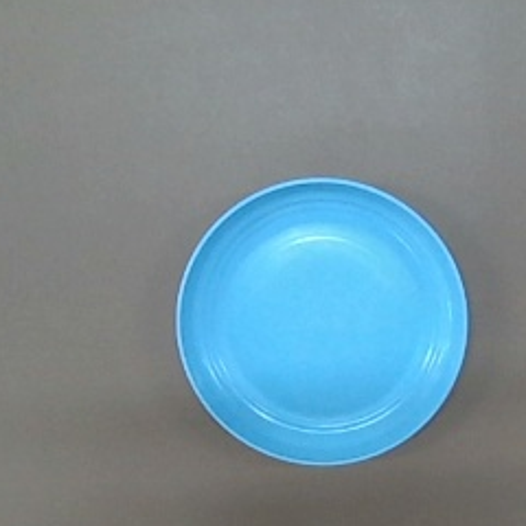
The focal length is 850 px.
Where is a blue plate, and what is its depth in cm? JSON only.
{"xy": [321, 296], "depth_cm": 59.5}
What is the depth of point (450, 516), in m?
0.628
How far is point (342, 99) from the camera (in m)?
0.576
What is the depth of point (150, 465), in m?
0.625
